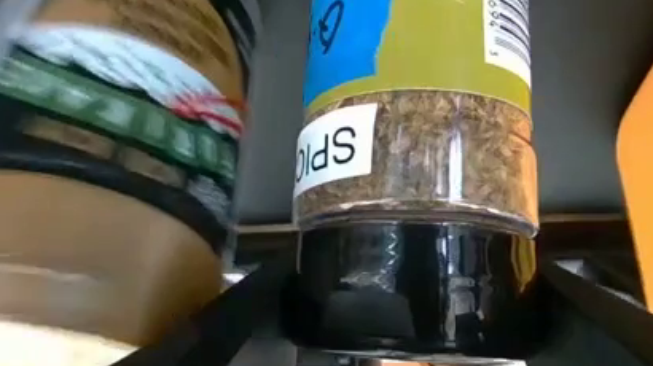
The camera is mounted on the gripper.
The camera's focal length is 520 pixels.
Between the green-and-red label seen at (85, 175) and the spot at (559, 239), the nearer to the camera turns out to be the green-and-red label seen at (85, 175).
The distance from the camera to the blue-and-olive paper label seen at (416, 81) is 0.09 meters.
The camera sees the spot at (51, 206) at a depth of 0.08 meters.
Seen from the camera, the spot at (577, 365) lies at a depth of 0.07 meters.
